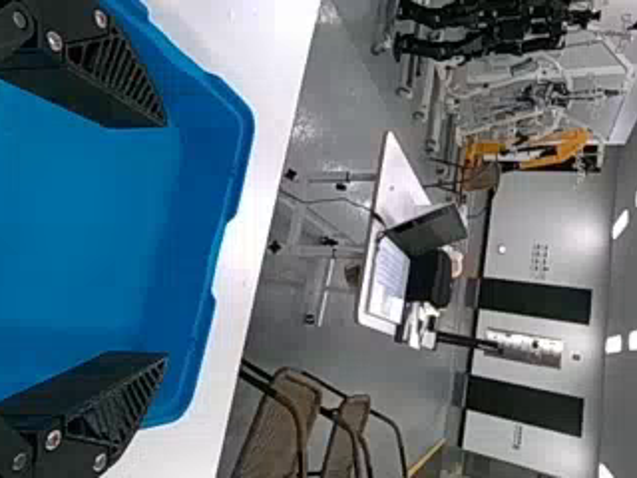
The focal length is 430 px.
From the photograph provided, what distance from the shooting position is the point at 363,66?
9.595ft

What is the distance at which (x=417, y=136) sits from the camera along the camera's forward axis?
4.255 meters

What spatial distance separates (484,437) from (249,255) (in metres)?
9.103

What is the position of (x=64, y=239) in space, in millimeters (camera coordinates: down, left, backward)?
(1, 212, -361)

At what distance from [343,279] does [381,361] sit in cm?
138.5

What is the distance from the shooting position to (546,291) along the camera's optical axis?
7.964m

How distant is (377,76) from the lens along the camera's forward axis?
316.2 cm

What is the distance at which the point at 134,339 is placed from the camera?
0.436 meters

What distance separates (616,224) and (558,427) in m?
3.824

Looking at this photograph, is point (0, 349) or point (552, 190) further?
point (552, 190)

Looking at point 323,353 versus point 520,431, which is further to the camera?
point 520,431

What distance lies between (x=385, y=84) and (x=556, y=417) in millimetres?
7489

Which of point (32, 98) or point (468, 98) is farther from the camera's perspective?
point (468, 98)

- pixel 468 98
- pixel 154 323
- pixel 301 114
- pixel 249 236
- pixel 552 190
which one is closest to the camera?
pixel 154 323

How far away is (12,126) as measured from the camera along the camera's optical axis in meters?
0.318

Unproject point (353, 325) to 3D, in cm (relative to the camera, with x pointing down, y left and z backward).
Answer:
(62.7, -25.2, -313.2)

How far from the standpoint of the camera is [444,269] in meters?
1.566

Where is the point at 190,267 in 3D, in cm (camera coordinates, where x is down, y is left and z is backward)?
(2.9, 13.0, -44.0)

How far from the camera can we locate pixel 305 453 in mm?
1168

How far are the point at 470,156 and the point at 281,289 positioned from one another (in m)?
5.079

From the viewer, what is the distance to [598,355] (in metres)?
7.682

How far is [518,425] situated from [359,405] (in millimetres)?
7543

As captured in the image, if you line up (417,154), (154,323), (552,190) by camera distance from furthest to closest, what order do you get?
(552,190)
(417,154)
(154,323)
